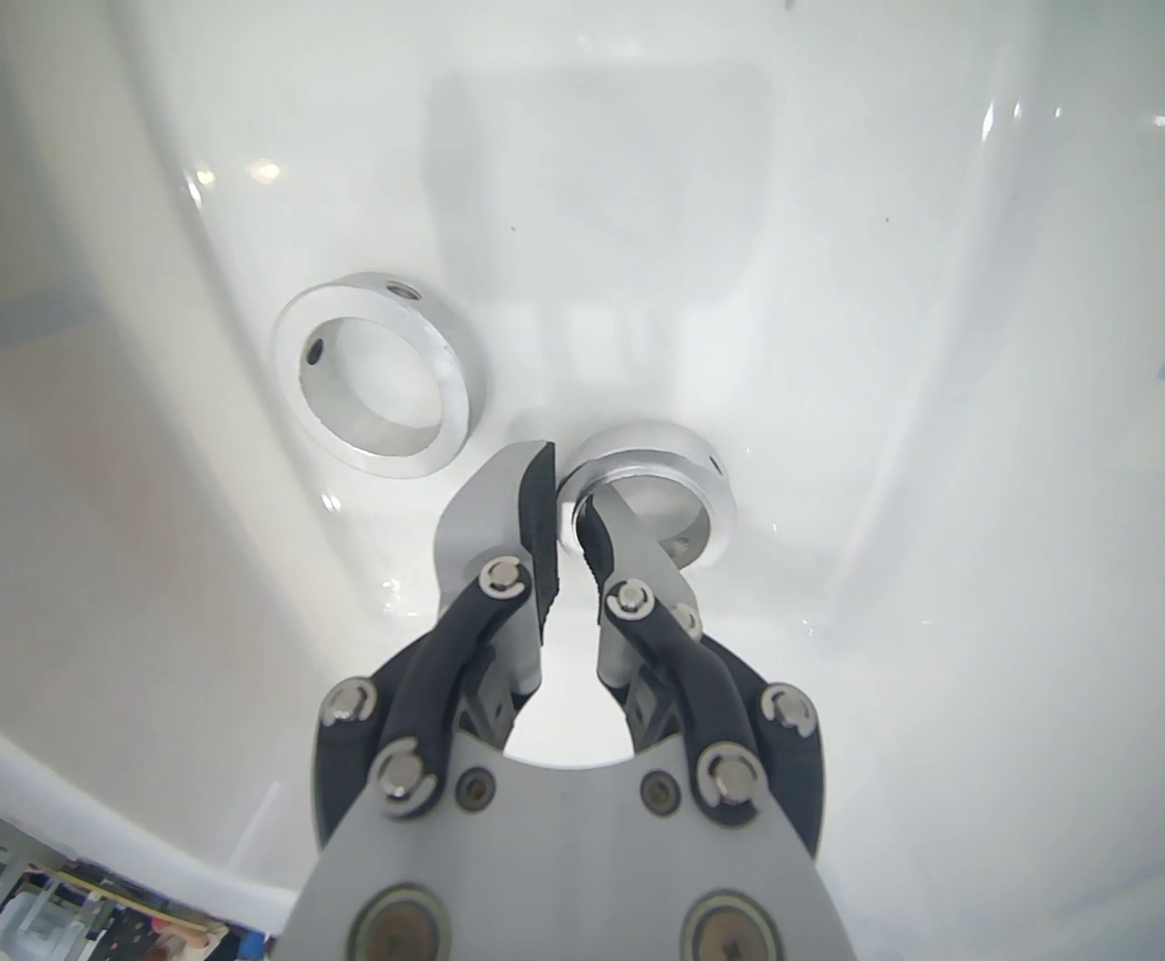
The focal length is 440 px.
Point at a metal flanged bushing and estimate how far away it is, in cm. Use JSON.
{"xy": [649, 451], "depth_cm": 10.7}
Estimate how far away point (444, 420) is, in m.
0.105
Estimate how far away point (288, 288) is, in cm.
10.6
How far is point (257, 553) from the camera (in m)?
0.166
